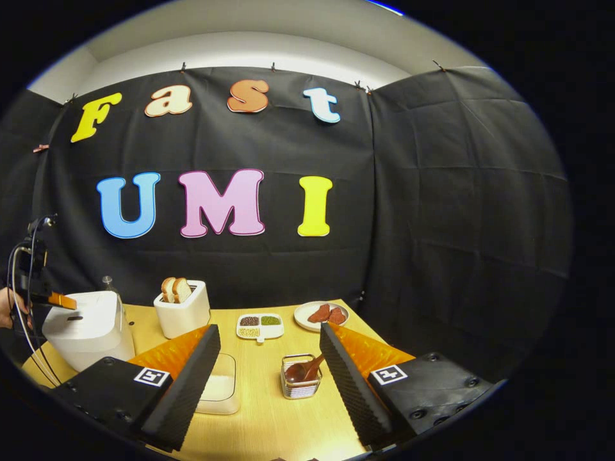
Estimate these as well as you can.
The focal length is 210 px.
Q: Which of these is closer to the viewer: pixel (142, 197) or pixel (112, 326)?
A: Pixel (112, 326)
Q: Distance between pixel (112, 326) and pixel (177, 195) please
I need it in m.
A: Around 0.623 m
Q: how about pixel (291, 273), is it farther than 0.4 m from the camera
Write 1 for yes and 0 for no.
A: 1
Q: Tell me if pixel (177, 195) is beyond 0.4 m from the camera. Write 1 for yes and 0 for no.
A: 1
Q: From the camera, how far is pixel (157, 281)? I need it in m.
A: Around 0.684 m
Q: distance from camera to pixel (209, 214)? I need it in m.
A: Around 0.762 m
Q: how about pixel (97, 242), is it farther than 0.26 m from the camera
Write 1 for yes and 0 for no.
A: 1
